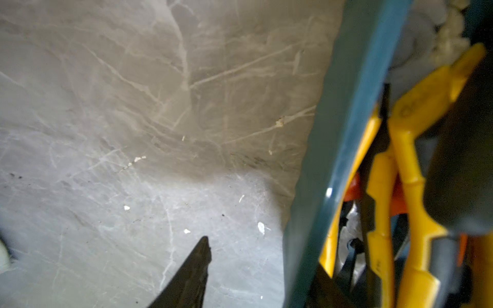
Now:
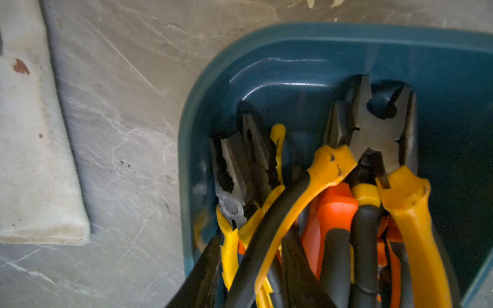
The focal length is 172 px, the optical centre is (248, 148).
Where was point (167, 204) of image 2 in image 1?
[76, 215]
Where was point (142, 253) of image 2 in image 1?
[73, 274]
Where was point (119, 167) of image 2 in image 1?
[12, 180]
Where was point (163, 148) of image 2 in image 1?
[48, 150]
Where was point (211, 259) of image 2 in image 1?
on the gripper
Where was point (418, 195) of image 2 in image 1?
moved
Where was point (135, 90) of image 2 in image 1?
out of view
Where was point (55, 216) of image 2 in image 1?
out of view
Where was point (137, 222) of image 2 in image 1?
[54, 241]
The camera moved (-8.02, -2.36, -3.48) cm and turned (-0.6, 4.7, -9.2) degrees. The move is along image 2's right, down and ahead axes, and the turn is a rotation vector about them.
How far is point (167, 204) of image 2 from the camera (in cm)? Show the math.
Same point in image 1: (76, 215)
Lens distortion: small
With the camera's turn undone = (76, 215) rotated by (0.6, -4.7, 9.2) degrees = (36, 187)
Shift in x = 36 - 167 = -131 px
Pixels from centre = 36 - 248 = -212 px
Depth = (focal length * move right - pixels from centre * move ahead) / shift = (172 * (-8.02) - (-212) * (-3.48)) / (-131) = (-1379.44 - 737.76) / (-131) = -2117.2 / (-131) = 16.2 cm
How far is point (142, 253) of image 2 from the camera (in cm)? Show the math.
Same point in image 1: (73, 274)
Lens distortion: small, but non-square pixels can throw off triangulation
Estimated depth ~ 18.2 cm
